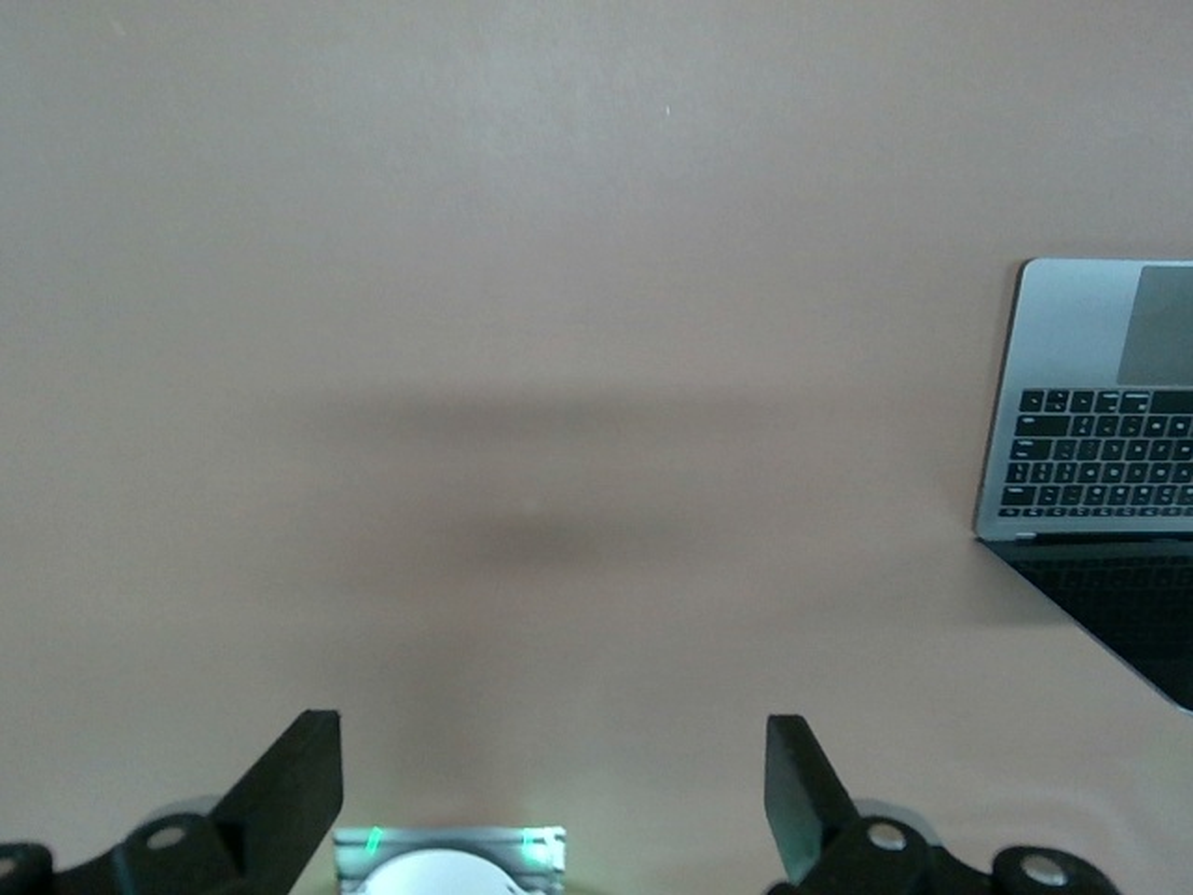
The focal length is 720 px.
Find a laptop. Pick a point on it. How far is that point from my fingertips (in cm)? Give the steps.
Where the fingertips would meet: pixel (556, 728), depth ≈ 16.4 cm
Laptop: pixel (1087, 476), depth ≈ 54.3 cm
Forward = object depth − fingertip depth = 54.3 − 16.4 = 37.9 cm
Right of the fingertips ≈ 37.9 cm
Down from the fingertips ≈ -4.7 cm
Straight-line distance = √(forward² + right² + down²) = √(37.9² + 37.9² + (-4.7)²) = 53.8 cm
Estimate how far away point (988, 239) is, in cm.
49.0
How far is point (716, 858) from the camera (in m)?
0.64
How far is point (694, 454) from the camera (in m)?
0.52
